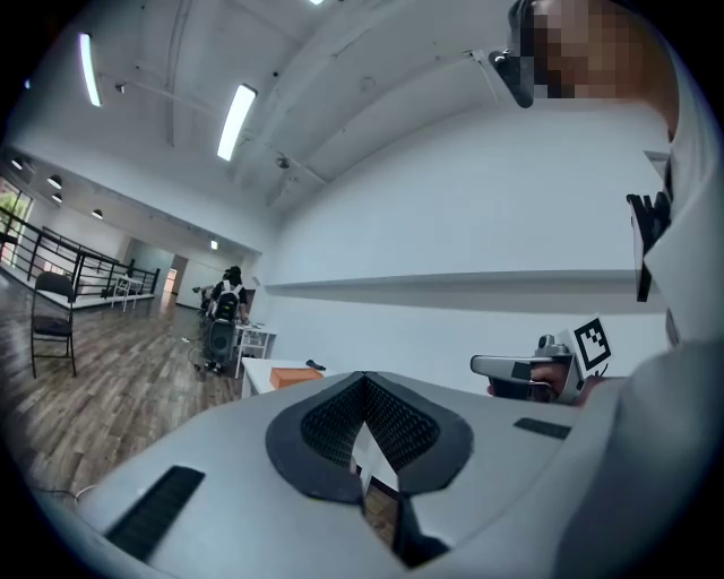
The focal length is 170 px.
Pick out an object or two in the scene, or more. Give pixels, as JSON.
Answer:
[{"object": "box", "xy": [298, 379]}]

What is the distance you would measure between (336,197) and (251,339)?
227.2 centimetres

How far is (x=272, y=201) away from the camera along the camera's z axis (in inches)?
113.70

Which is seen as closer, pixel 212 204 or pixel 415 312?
pixel 415 312

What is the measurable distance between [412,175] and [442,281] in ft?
2.969

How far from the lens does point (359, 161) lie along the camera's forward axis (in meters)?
1.855

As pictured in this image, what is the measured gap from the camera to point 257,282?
3.062 metres

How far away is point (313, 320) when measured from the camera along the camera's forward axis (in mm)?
1809

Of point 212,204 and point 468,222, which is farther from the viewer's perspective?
point 212,204

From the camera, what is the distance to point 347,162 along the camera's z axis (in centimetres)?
189.7

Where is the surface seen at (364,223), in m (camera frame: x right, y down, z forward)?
(0.011, -0.588, 1.422)

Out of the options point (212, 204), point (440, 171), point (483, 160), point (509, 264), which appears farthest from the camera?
point (212, 204)

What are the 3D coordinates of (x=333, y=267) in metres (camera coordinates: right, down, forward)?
(-0.277, -0.217, 1.541)

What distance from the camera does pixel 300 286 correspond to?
2.185 metres

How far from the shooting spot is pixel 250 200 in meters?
2.788

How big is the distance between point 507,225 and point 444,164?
708mm

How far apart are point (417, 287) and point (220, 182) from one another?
3839mm

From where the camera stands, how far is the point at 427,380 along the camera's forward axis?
90.5cm
